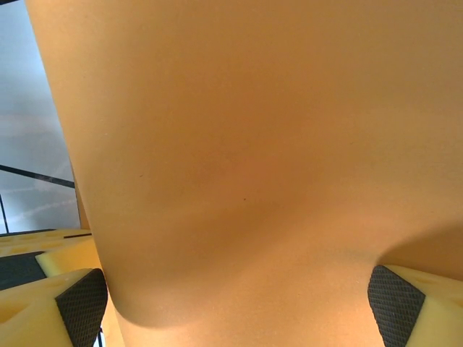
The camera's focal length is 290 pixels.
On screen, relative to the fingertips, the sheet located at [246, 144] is higher.
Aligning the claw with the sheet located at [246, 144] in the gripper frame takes 3 millimeters right and 41 millimeters up.
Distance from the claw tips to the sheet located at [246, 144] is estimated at 45 millimeters.
